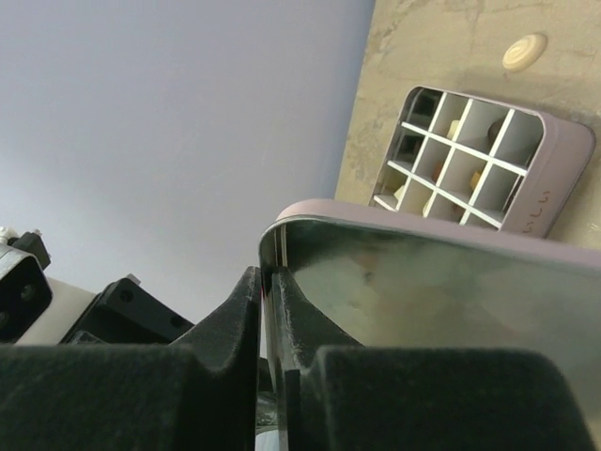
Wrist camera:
the spot at pixel (179, 209) depth from viewpoint:
65 cm
sensor-to-spot at pixel (330, 322) distance:
9 cm
the spot at pixel (250, 39) camera distance:
62 cm
the spot at pixel (506, 113) camera range:
40 cm
